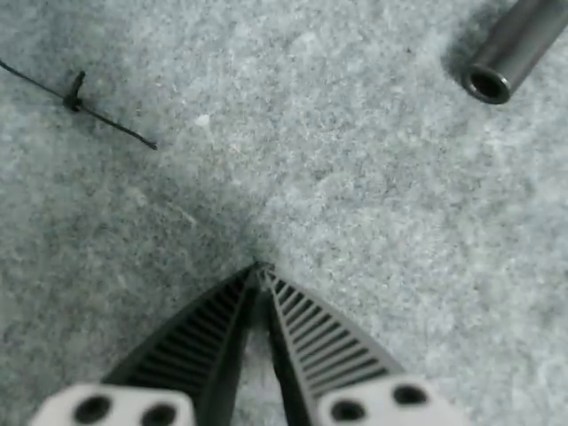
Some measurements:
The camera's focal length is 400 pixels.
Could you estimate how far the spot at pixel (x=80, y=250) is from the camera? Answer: about 133 mm
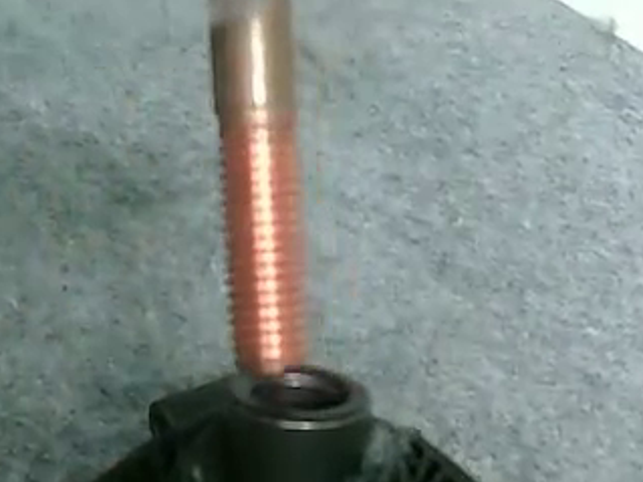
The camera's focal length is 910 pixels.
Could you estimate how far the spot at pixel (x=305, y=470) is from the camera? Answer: about 111 mm
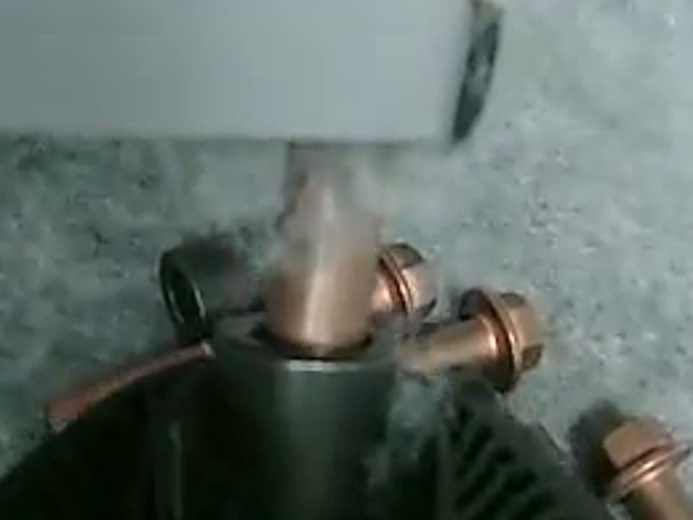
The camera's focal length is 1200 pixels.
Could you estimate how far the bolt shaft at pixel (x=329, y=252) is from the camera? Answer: about 115 mm
